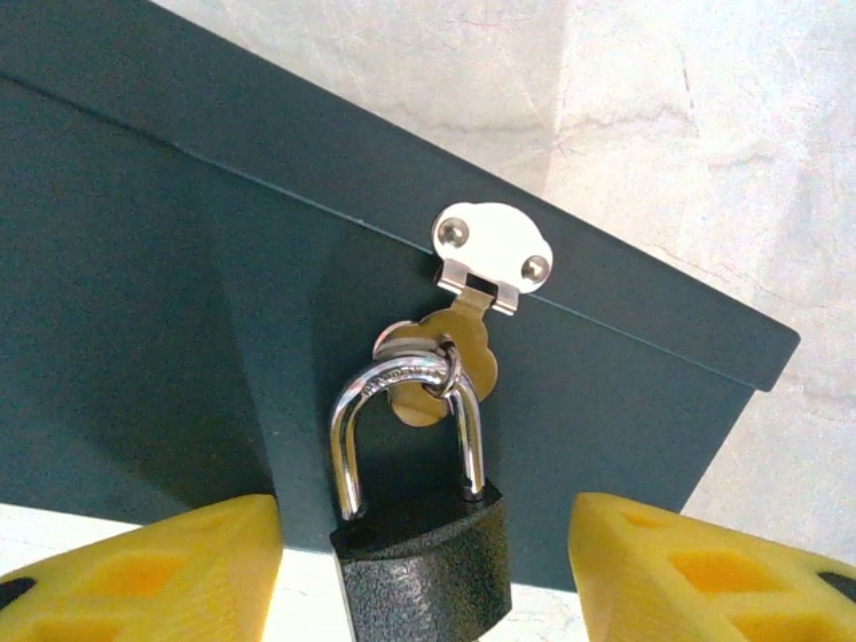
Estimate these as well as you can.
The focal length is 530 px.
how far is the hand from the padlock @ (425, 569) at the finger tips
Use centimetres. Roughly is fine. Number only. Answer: 1
